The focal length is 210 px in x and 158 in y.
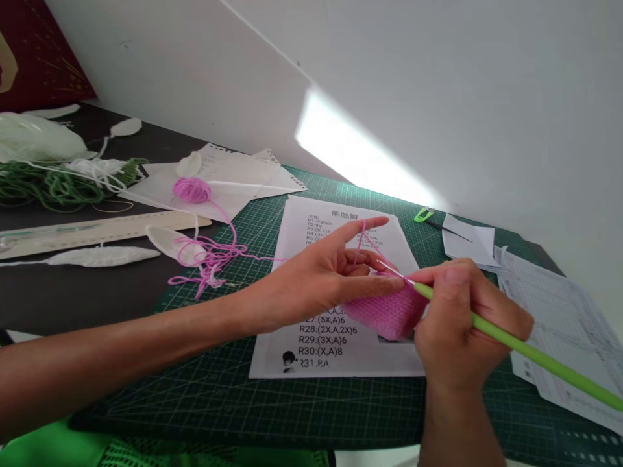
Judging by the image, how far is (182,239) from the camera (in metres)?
0.227

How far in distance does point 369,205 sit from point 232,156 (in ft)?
0.906

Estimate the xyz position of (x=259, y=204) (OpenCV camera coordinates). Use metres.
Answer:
(-0.078, -0.059, 0.309)

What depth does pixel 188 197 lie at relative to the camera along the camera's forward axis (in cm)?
25.6

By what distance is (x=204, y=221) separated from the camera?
0.838 ft

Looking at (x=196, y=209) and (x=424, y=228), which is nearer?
(x=196, y=209)

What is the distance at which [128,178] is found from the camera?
0.833 ft

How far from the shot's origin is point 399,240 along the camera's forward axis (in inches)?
13.10

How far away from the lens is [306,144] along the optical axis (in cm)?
39.0

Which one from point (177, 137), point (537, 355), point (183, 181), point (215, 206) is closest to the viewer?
point (537, 355)

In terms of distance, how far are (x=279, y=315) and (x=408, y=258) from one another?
0.252 metres

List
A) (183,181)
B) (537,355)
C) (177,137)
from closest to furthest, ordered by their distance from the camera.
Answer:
1. (537,355)
2. (183,181)
3. (177,137)

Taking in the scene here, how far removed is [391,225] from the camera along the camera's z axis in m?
0.357

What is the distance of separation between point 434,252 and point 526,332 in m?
0.244

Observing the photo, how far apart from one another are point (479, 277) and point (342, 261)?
3.55 inches

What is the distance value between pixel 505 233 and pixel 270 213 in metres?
0.524

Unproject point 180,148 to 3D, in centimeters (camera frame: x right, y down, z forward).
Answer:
(-22.1, -19.3, 35.0)

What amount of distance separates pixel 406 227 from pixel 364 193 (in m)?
0.124

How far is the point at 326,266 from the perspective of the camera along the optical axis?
0.453ft

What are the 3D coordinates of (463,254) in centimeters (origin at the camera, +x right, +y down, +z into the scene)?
(25.6, 4.6, 33.9)

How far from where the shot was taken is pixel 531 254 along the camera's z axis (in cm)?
42.0
